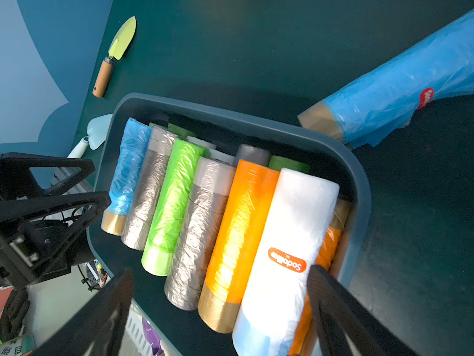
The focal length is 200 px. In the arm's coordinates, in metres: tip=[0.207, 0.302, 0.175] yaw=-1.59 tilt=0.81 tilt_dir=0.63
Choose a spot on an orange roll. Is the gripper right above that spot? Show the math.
Orange roll: pixel (333, 236)
Going straight down, the gripper lands at: (269, 252)
Offset right in the picture ≈ 0.044 m
Offset up in the picture ≈ 0.010 m
Picture right, in the arm's axes = (cos(yaw), sin(yaw)) = (cos(-1.59), sin(-1.59)) = (-0.019, -1.000)
Picture up, in the arm's axes = (-sin(yaw), cos(yaw)) = (1.000, -0.019)
Move = offset right × picture right + offset up × picture up = 0.044 × (-0.019, -1.000) + 0.010 × (1.000, -0.019) = (0.009, -0.044) m
Goal = tip + move = (0.207, 0.302) + (0.009, -0.044) = (0.216, 0.258) m
Length of the move = √(0.009² + (-0.044)²) = 0.045 m
Lined up (within 0.02 m)? 0.045 ≥ 0.02, so no
